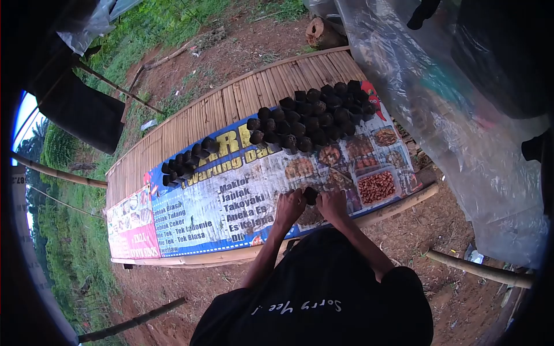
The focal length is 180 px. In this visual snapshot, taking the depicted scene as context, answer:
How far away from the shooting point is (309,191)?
57.9 centimetres

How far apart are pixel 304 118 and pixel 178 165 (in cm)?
64.0

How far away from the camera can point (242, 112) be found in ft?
2.680

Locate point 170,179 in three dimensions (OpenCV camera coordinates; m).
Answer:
(-0.586, 0.026, 0.775)

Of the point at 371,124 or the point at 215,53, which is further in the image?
the point at 215,53

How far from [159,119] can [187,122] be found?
219.3 cm

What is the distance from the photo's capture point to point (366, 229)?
1.292 meters

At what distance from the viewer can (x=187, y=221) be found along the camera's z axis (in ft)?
2.571

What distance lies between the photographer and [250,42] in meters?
2.376

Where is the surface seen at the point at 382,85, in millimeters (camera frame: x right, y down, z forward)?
(552, -500, 794)

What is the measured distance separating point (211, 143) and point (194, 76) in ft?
8.643

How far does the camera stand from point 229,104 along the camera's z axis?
846 mm

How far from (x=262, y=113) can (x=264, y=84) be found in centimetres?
23.7

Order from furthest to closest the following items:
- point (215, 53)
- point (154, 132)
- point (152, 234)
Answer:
point (215, 53) → point (154, 132) → point (152, 234)

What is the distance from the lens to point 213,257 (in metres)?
0.723

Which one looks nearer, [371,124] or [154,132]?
[371,124]

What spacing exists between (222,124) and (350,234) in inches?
29.63

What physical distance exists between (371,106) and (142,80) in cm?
649.3

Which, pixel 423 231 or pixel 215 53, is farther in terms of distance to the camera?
pixel 215 53

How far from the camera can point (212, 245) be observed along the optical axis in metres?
0.726

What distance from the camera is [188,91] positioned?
93.80 inches

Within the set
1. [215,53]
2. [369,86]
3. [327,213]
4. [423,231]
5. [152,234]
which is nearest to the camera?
[327,213]

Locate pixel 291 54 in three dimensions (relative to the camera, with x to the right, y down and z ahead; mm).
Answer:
(101, -1590, 1948)
